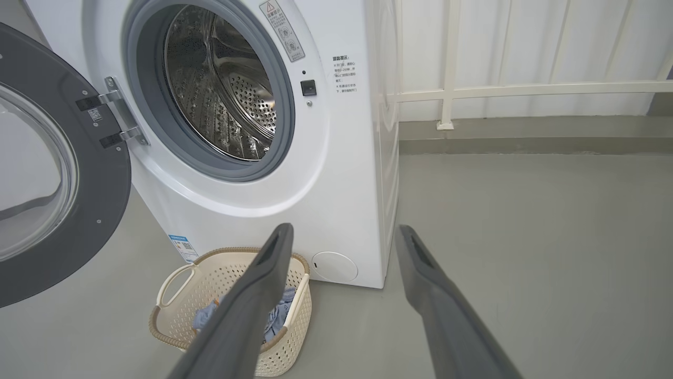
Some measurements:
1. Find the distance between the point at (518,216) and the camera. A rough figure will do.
29 in
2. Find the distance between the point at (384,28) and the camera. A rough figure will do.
17 in
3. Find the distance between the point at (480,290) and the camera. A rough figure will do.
22 in
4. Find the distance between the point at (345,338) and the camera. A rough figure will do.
20 in
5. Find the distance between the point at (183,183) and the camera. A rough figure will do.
22 in
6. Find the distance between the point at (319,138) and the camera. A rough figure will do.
16 in
